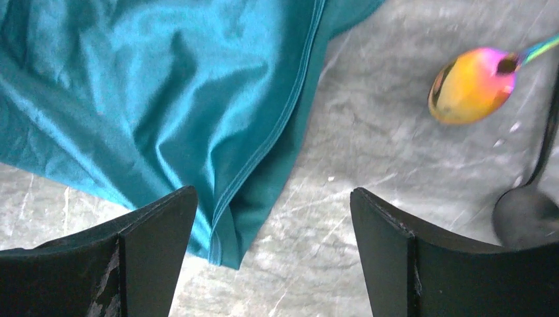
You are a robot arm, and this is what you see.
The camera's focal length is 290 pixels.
During a right-to-left gripper sweep in the camera's view, is the black spoon at (x=527, y=211) reached before or after the gripper's present spot? Before
Which side of the gripper, from the camera's view, would a correct description put the black spoon at (x=527, y=211) on, left or right? Right
